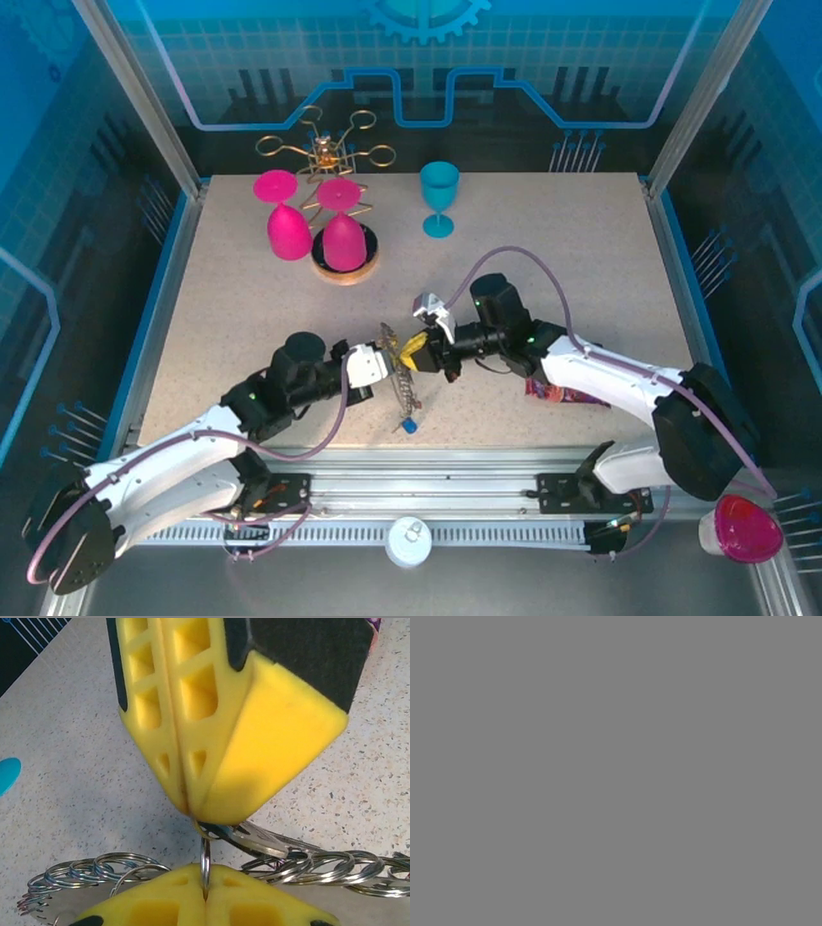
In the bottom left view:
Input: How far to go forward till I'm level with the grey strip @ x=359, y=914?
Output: roughly 0.7 cm
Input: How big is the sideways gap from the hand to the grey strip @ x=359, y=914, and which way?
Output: right 5.0 cm
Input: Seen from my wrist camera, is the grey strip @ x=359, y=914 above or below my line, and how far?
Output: down 2.0 cm
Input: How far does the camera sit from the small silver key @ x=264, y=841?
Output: roughly 8.9 cm
